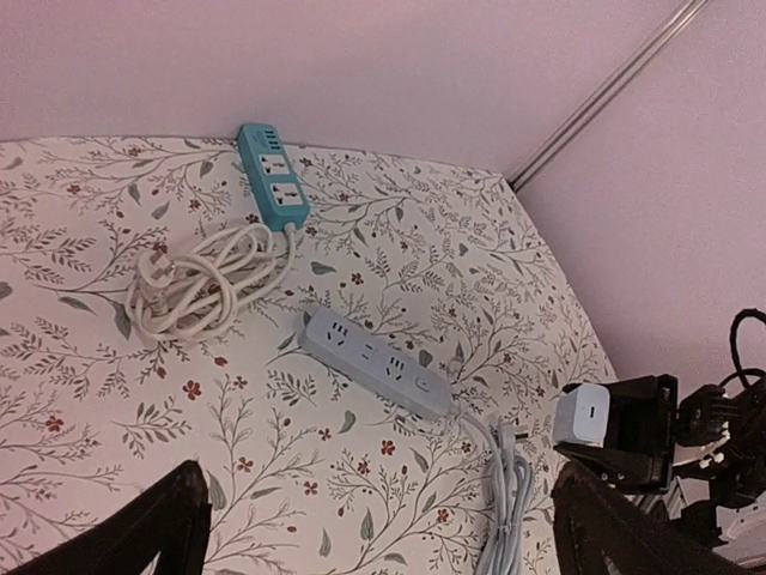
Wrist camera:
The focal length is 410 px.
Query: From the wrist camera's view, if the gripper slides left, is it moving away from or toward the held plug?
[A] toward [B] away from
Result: B
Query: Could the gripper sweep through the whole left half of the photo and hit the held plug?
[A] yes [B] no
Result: B
